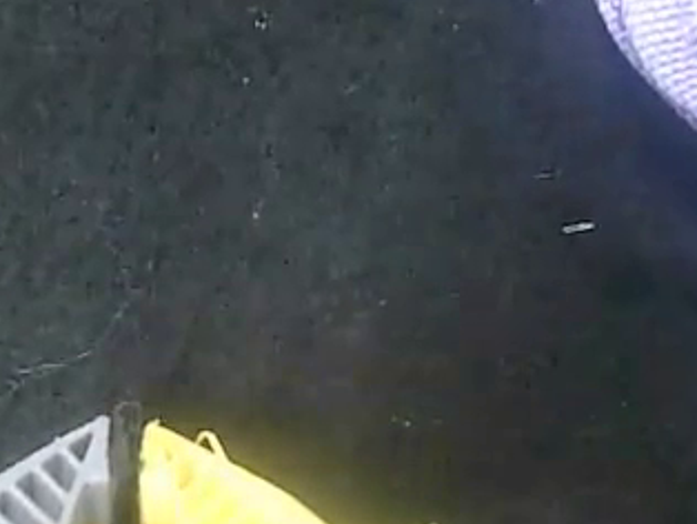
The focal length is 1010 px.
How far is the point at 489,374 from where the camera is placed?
145mm

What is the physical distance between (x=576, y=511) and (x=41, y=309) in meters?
0.080

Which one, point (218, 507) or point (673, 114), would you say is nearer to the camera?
point (218, 507)

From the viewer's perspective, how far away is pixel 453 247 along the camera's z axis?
146mm

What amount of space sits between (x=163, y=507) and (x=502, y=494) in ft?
0.175

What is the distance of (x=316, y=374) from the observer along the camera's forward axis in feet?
0.464

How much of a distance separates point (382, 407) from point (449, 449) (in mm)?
11

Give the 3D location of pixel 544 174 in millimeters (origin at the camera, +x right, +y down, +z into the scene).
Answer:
(28, -12, 149)

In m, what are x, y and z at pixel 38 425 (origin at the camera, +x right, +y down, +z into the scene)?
(-0.042, 0.022, 0.135)

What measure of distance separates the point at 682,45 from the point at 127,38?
0.076 m

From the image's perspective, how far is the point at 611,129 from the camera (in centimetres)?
15.0

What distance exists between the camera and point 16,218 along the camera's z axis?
136 mm

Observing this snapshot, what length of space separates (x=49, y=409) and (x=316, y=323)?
39 mm

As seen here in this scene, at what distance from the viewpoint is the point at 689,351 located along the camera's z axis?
0.492ft

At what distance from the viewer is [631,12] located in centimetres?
14.6

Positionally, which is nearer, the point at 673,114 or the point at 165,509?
the point at 165,509

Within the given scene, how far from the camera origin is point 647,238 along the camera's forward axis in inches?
5.92

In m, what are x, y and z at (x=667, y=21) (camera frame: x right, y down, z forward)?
(0.043, -0.033, 0.146)

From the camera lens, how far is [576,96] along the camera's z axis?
15.0 centimetres

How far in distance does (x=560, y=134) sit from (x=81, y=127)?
6.8cm
